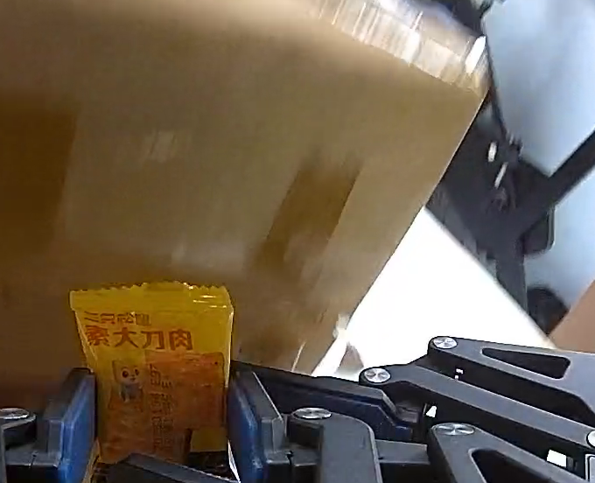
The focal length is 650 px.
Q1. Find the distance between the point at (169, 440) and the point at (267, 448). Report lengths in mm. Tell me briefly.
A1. I get 41 millimetres.

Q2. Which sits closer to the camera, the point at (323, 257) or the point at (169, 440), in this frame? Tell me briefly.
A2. The point at (169, 440) is closest.

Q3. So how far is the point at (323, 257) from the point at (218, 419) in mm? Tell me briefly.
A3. Close to 99 millimetres.

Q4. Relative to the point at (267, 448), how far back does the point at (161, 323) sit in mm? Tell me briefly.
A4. About 25 millimetres further away.

